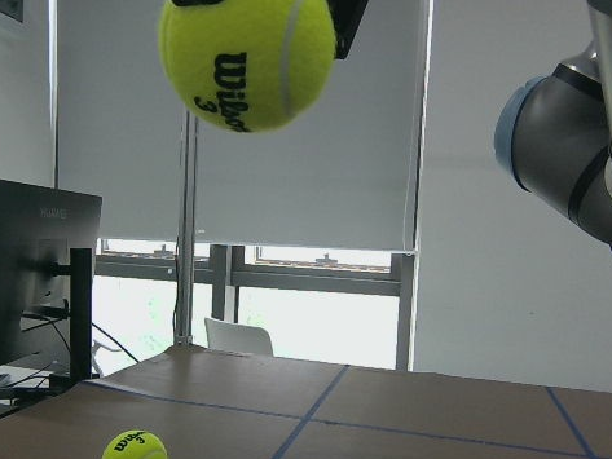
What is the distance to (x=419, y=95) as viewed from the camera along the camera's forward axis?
255.0 cm

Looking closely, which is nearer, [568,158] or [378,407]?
[568,158]

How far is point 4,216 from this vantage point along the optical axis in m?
0.971

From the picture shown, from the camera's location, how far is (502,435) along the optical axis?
88.7 cm

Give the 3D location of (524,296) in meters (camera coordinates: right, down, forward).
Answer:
(0.858, 0.266, 2.393)

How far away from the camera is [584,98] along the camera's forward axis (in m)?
0.521

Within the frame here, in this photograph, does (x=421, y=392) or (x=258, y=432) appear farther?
(x=421, y=392)

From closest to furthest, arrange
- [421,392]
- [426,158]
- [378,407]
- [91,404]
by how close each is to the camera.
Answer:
[91,404] → [378,407] → [421,392] → [426,158]

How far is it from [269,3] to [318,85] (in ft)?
0.125

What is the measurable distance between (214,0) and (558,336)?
2.428 metres

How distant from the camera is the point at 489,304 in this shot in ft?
7.950

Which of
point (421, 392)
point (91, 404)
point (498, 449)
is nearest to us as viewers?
point (498, 449)

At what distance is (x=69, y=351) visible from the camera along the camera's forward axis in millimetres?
1121

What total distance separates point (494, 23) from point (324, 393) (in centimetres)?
190.8

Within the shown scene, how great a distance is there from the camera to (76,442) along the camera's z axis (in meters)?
0.746

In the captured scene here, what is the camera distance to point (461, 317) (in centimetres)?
244.8

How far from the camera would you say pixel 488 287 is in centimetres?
242.7

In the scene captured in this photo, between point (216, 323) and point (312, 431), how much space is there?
141.4cm

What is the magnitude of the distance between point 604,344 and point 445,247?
694mm

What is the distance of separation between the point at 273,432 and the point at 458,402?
14.81 inches

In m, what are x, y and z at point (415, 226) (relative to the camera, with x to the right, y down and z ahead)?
(0.461, -0.010, 2.554)

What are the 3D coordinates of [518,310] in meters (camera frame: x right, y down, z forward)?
(0.836, 0.323, 2.397)

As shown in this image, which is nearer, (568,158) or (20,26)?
(568,158)
